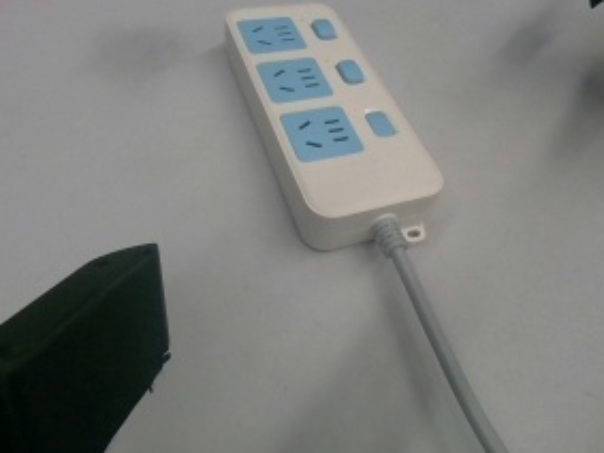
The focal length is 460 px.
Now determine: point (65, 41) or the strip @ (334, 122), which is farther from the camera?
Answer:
point (65, 41)
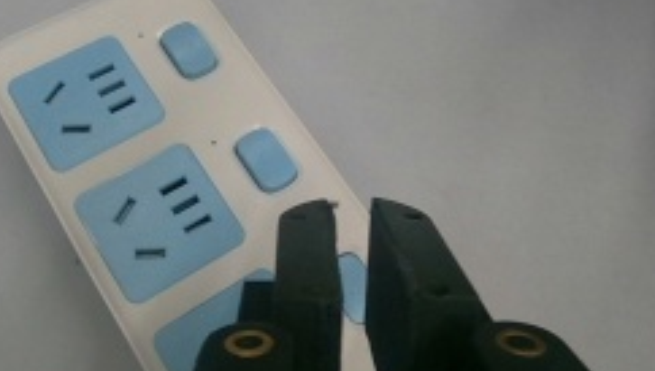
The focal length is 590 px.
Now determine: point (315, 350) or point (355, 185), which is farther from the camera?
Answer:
point (355, 185)
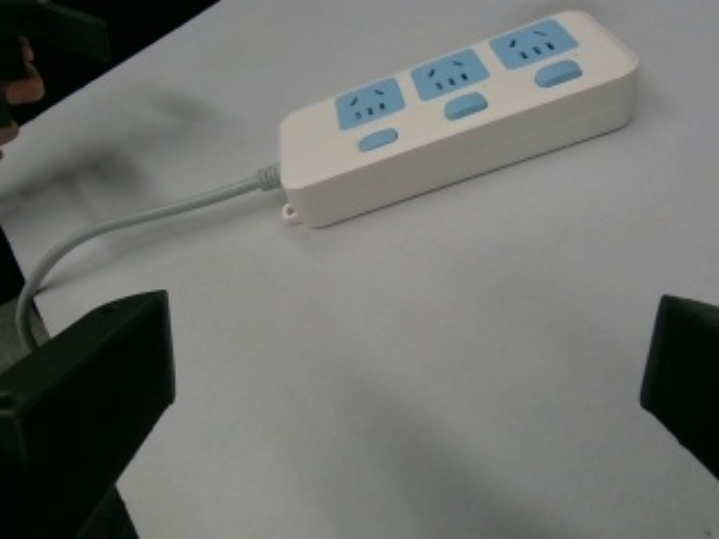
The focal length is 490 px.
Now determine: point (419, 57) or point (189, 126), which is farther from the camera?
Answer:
point (189, 126)
